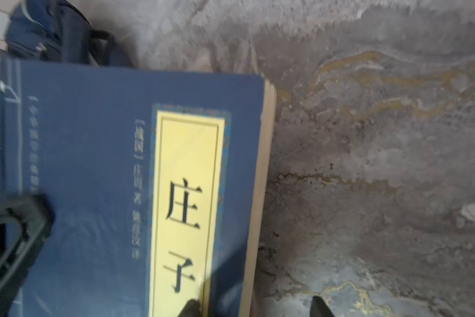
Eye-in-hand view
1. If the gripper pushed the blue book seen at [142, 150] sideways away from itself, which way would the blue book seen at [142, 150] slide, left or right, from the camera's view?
Left
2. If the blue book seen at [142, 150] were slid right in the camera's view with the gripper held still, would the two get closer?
Yes
